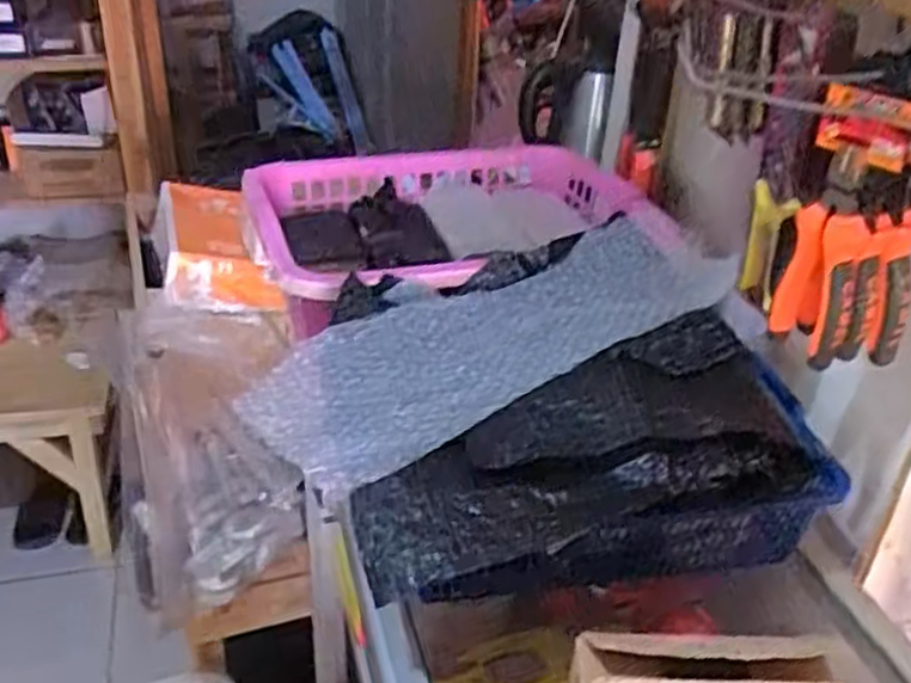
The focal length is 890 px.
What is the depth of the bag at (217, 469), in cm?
111.5
